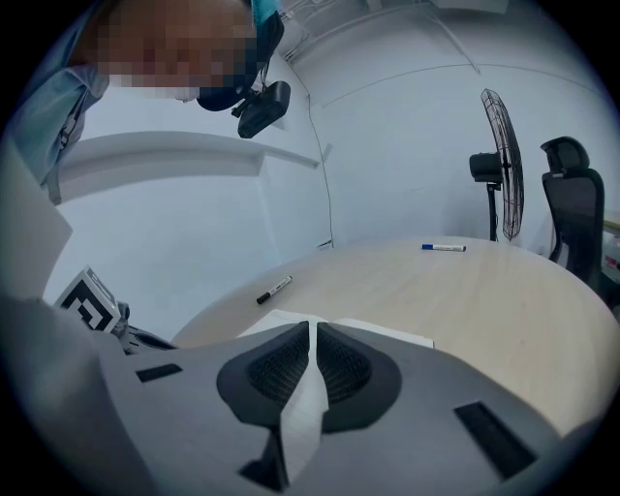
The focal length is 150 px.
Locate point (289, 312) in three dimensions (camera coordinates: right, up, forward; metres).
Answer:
(-0.058, -0.142, 0.303)

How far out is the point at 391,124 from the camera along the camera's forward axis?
1008 millimetres

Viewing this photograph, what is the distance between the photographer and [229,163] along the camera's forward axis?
77.6cm

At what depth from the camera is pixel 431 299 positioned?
0.221m

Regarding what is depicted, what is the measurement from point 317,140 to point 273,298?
161.3 cm

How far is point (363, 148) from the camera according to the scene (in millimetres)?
1218

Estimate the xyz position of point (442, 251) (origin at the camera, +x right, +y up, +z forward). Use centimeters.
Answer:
(42.2, -1.1, 39.8)

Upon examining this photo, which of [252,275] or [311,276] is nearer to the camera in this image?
[311,276]

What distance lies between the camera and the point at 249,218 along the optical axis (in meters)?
0.904

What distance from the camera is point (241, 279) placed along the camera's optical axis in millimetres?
831

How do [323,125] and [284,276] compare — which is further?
[323,125]

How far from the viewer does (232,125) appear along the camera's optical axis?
2.043 ft

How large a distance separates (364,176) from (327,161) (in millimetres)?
440

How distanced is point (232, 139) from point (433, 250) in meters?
1.097

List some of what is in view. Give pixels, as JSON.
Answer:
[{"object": "pedestal fan", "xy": [500, 165]}, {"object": "black office chair", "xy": [573, 194]}]

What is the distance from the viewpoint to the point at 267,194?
3.190ft

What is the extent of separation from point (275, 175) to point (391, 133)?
111.9 cm

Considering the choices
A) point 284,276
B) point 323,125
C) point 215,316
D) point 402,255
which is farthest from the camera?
point 323,125
